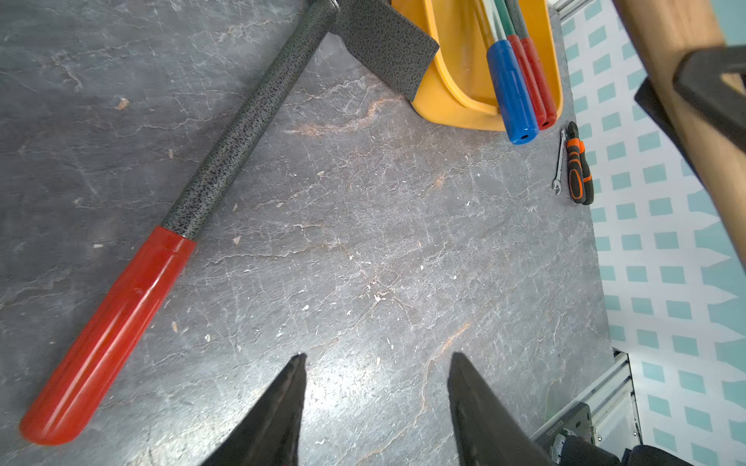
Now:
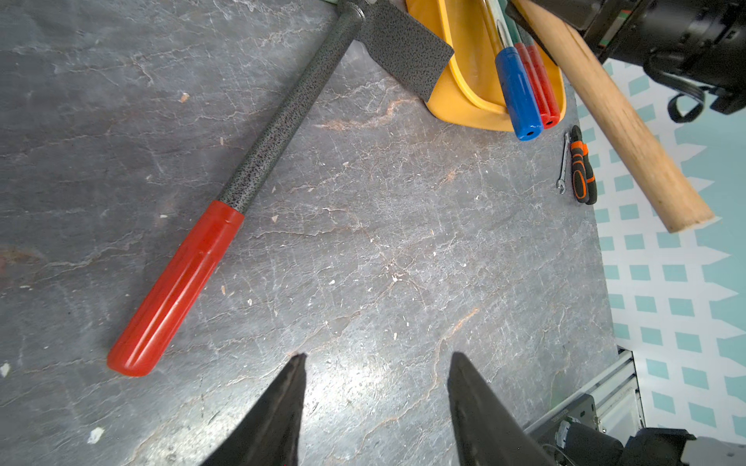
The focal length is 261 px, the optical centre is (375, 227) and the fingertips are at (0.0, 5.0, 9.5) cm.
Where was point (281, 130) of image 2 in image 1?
[239, 140]
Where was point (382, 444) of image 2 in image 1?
out of view
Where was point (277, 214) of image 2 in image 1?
[240, 234]
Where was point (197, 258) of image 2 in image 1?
[134, 297]
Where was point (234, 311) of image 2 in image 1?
[188, 350]
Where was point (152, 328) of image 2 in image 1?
[76, 386]
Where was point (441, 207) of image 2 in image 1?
[428, 216]
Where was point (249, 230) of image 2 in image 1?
[205, 256]
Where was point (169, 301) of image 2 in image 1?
[99, 352]
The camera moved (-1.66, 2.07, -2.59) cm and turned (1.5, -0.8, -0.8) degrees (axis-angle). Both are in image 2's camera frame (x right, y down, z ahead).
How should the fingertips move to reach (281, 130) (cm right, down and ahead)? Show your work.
Same point in image 1: (239, 140)
Lens distortion: small
Without the rotation = (239, 140) rotated by (-1.5, 0.8, 0.8) degrees = (246, 146)
Shift in x = 246 − 281 = -35 px
Pixels from centre = 246 − 375 = -129 px
Depth = (focal length × move right − pixels from centre × move ahead) / shift = (261 × (-1.66) − (-129) × (-2.59)) / (-35) = (-433.26 − 334.11) / (-35) = -767.37 / (-35) = 21.9 cm
Right of the camera ≈ -7.9 cm
Down from the camera ≈ -7.6 cm
From the fingertips = (right, down, depth) − fingertips = (-7.9, -7.6, 21.9) − (0.0, 5.0, 9.5) = (-7.9, -12.6, 12.4) cm
Between the fingers? no
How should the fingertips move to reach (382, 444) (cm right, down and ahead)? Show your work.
Same point in image 1: out of view, so can't triangulate
Depth by eye ≈ 25.3 cm
Right of the camera ≈ 0.7 cm
Down from the camera ≈ 19.8 cm
From the fingertips = (right, down, depth) − fingertips = (0.7, 19.8, 25.3) − (0.0, 5.0, 9.5) = (0.7, 14.8, 15.8) cm
Between the fingers? no
